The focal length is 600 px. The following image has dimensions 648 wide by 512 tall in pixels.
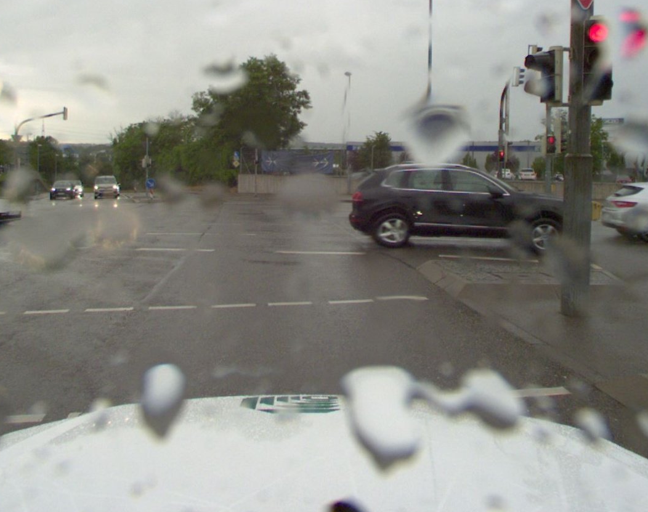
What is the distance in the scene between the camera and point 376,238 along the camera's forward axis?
489 inches

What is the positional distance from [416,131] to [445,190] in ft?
21.5

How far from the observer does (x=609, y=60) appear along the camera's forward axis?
6285 millimetres

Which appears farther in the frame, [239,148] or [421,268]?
[239,148]

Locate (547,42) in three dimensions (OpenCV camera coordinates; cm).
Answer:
(243, -231, 645)

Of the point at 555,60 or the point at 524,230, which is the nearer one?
the point at 555,60

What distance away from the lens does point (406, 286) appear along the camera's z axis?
8052mm

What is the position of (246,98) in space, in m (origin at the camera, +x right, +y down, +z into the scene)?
(-6.45, -12.76, 47.42)

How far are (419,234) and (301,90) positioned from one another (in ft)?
132

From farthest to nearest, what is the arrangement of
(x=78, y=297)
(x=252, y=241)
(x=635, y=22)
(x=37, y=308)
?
(x=252, y=241)
(x=78, y=297)
(x=37, y=308)
(x=635, y=22)

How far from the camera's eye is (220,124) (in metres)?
50.8

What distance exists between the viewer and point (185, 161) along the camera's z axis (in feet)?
242

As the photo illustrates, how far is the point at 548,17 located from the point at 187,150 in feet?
227

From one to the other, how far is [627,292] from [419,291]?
259 centimetres

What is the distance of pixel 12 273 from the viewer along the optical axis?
9.36 meters

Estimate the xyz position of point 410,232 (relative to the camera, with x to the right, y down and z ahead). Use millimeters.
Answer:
(1713, -513, 12315)

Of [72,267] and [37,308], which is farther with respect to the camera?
[72,267]

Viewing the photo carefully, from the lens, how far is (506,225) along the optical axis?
12111 millimetres

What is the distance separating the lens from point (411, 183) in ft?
40.4

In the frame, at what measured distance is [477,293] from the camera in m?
7.56

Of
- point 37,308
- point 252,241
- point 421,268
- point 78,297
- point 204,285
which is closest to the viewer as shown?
point 37,308

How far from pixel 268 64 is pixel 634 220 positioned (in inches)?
1493

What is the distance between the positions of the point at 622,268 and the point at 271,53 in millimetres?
42150
